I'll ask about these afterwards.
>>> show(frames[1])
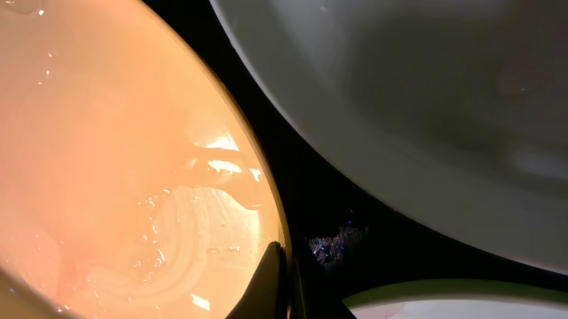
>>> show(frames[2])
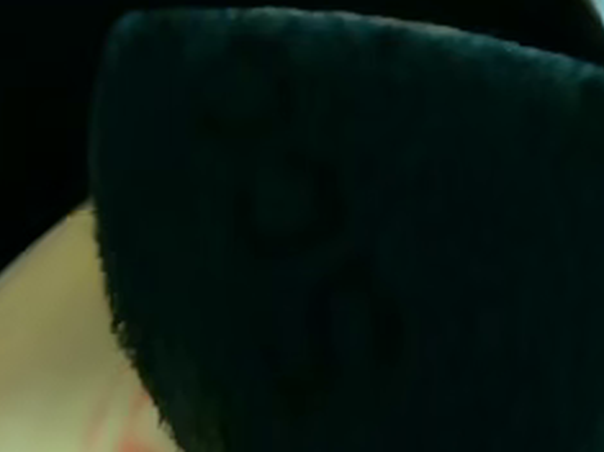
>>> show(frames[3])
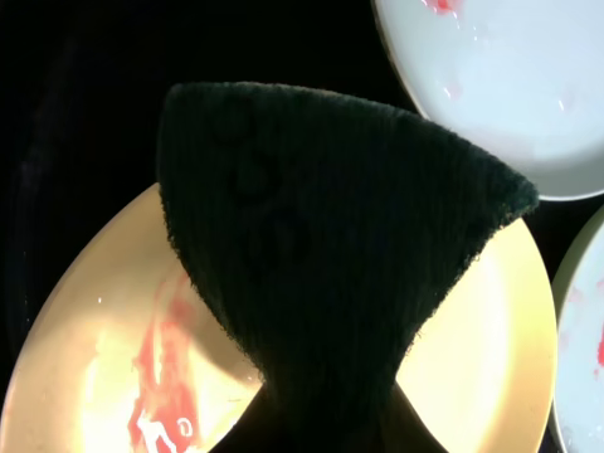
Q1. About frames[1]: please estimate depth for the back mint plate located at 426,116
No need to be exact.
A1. Approximately 73 mm.

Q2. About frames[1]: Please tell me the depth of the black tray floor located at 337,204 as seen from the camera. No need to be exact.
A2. Approximately 92 mm.

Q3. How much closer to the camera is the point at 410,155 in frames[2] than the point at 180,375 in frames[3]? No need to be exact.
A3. 75 mm.

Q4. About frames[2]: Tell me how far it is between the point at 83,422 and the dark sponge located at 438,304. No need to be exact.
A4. Approximately 84 mm.

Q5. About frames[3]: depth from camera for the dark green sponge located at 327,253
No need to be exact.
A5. Approximately 58 mm.

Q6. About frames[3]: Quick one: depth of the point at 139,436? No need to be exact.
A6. Approximately 131 mm.

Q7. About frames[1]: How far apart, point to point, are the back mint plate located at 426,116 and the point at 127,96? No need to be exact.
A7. Approximately 95 mm.

